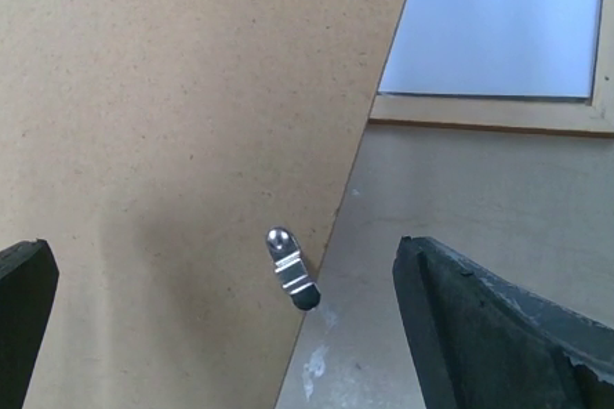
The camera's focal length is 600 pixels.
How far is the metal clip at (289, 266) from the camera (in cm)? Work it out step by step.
Actual size ~ 2.1 cm
Opposite edges: (273, 228), (309, 310)
Size in pixels = sqrt((309 - 273)**2 + (310 - 228)**2) = 90 px
Distance = focal length * actual size / size in pixels = 600 * 2.1 / 90 = 14.0 cm
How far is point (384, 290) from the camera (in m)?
0.402
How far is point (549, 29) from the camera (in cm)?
36.8
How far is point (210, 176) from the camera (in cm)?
15.0
